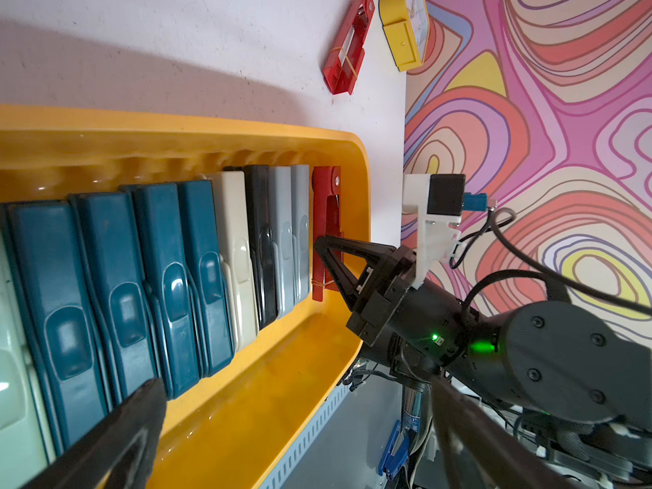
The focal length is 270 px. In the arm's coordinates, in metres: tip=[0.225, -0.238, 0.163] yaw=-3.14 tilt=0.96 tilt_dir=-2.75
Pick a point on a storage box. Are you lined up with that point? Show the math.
Storage box: at (261, 127)
Spot straight below the gripper: (139, 312)
Gap right in the image ≈ 0.064 m
Gap up in the image ≈ 0.105 m
Image right, in the arm's axes = (cos(yaw), sin(yaw)) = (cos(-3.14), sin(-3.14)) = (-1.000, -0.002)
Image up, in the arm's axes = (-sin(yaw), cos(yaw)) = (0.002, -1.000)
Move = gap right × image right + gap up × image up = 0.064 × (-1.000, -0.002) + 0.105 × (0.002, -1.000) = (-0.064, -0.105) m
New position = tip + move = (0.225, -0.238) + (-0.064, -0.105) = (0.161, -0.343) m
Length of the move = √((-0.064)² + (-0.105)²) = 0.123 m
Lined up (within 0.02 m)? 0.123 ≥ 0.02, so no
